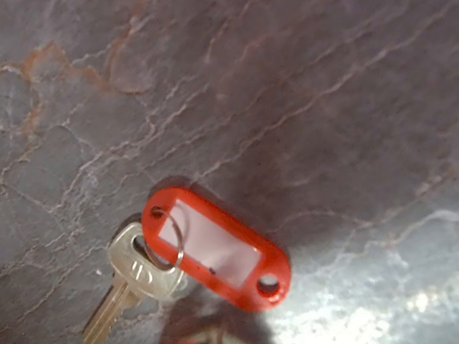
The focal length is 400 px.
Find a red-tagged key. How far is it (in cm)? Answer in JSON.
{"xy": [232, 259], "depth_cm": 12.1}
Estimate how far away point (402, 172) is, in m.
0.104
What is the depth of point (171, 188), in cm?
12.1
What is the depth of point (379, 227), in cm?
10.9
